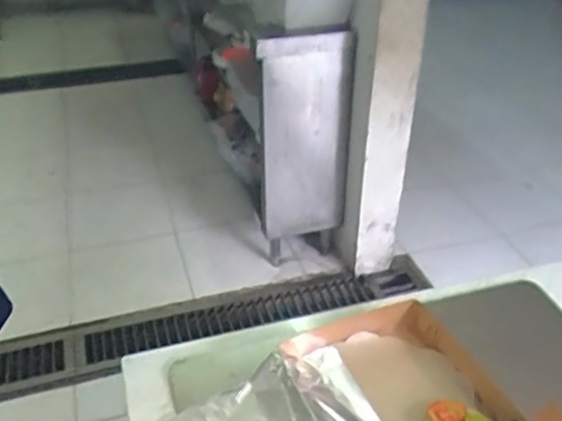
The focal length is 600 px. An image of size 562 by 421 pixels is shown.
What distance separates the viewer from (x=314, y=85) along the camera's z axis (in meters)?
1.697

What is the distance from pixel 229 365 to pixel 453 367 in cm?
30.6

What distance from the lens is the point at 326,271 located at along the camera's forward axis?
220.4 cm

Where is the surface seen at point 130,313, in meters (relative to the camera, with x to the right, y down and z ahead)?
(-0.504, 0.345, 2.019)

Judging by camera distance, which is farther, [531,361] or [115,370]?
[115,370]

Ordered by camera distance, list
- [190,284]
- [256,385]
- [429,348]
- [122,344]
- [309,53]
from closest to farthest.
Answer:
[256,385], [429,348], [309,53], [122,344], [190,284]

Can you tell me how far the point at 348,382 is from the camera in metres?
0.801

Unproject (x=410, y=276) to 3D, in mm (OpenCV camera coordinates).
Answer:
(471, 239, 2179)

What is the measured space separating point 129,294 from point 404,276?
98.2 cm

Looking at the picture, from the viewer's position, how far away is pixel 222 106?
245.1cm

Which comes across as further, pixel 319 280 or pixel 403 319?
pixel 319 280

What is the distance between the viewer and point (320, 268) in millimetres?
2216

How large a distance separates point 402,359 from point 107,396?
1179 millimetres

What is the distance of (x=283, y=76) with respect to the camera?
1.706 m

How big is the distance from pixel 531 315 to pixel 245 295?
4.116ft

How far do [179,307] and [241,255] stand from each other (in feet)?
1.135

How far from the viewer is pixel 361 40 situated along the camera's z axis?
1.566 metres

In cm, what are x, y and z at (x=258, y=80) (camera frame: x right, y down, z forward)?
(-6.3, -36.7, 170.0)

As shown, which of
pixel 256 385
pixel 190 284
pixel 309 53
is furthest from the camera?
pixel 190 284

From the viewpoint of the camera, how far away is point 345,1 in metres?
1.561

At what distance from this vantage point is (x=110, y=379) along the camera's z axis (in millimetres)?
1765

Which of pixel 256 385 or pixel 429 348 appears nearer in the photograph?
pixel 256 385

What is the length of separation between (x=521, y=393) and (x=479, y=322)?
11.9 cm
